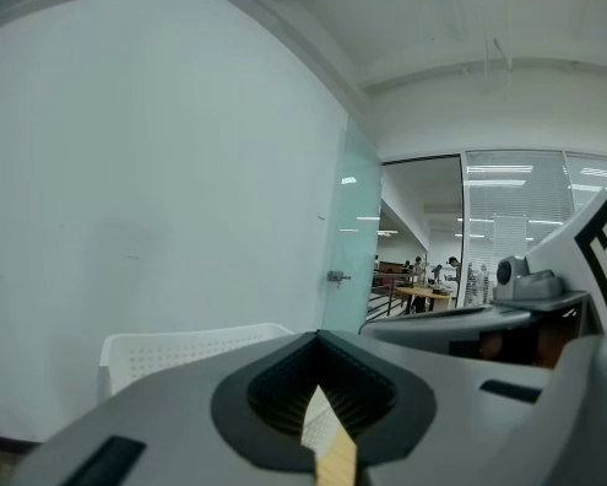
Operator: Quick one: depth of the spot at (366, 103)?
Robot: 80.4 inches
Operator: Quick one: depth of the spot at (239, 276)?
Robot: 35.7 inches
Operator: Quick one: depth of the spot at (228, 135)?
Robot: 30.9 inches
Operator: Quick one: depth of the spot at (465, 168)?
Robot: 54.7 inches
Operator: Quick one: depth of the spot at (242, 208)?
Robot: 35.0 inches
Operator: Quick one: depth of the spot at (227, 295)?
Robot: 33.9 inches
